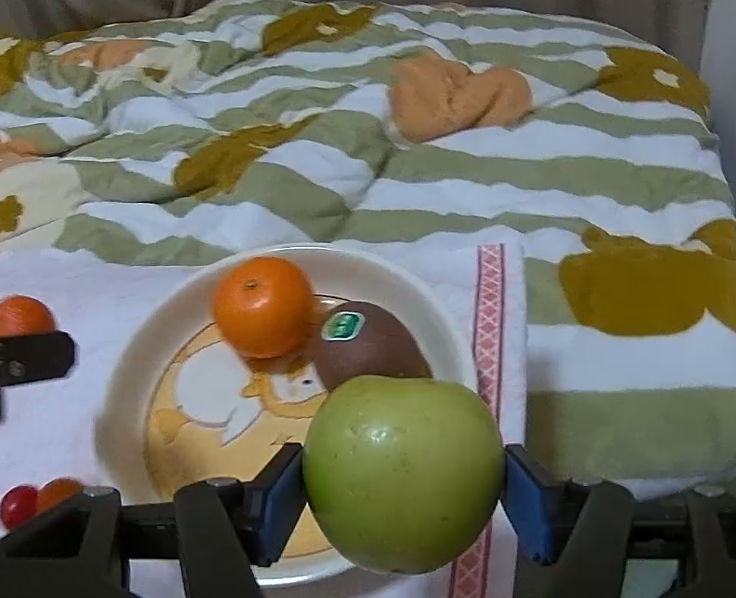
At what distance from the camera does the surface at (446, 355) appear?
Around 28.6 cm.
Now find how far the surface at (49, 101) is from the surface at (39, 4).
I get 60.0 cm.
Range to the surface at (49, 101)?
Depth: 93.4 cm.
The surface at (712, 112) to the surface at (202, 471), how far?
Around 117.3 cm.
